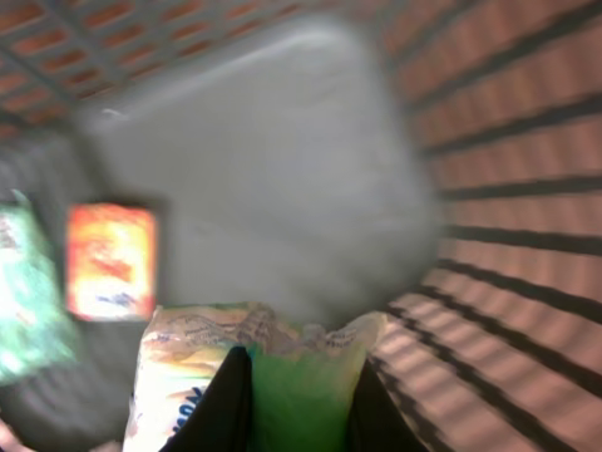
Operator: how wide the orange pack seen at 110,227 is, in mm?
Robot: 57 mm
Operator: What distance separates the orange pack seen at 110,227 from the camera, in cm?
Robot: 27.7 cm
